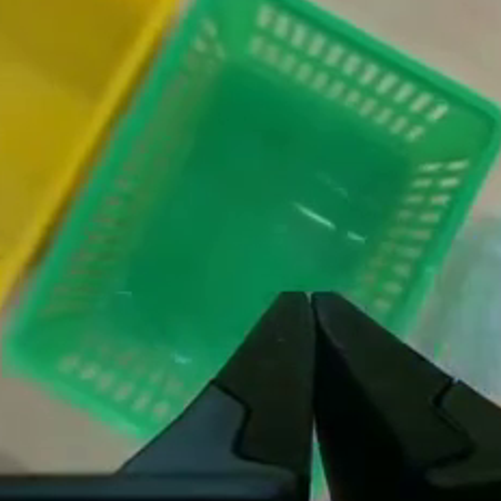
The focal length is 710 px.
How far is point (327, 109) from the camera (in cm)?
28.2
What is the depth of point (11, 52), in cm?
28.5
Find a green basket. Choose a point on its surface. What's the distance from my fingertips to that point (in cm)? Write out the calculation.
Where the fingertips would meet: at (327, 335), depth ~ 10.9 cm
Green basket: at (296, 163), depth ~ 28.9 cm
Forward = object depth - fingertip depth = 28.9 - 10.9 = 18.0 cm
Right of the fingertips ~ 0.5 cm
Down from the fingertips ~ -4.0 cm
Total distance = sqrt(forward**2 + right**2 + down**2) = sqrt(18.0**2 + 0.5**2 + (-4.0)**2) = 18.4 cm
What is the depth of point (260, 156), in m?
0.288
